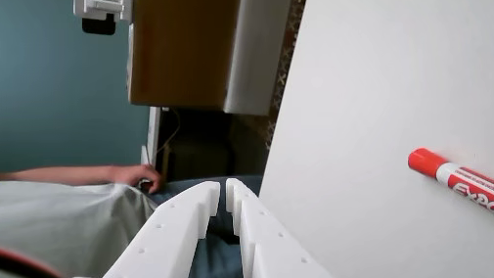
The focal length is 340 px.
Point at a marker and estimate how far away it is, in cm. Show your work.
Pixel: (471, 189)
Edges: (462, 194), (474, 170)
Apparent size = sqrt((474 - 462)^2 + (194 - 170)^2) = 27 px
Physical size: about 1.7 cm
Distance from the camera = focal length * physical size / apparent size = 340 * 1.7 / 27 = 21.4 cm
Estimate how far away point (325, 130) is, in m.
0.38
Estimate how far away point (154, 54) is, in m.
0.89
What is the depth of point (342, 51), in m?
0.35
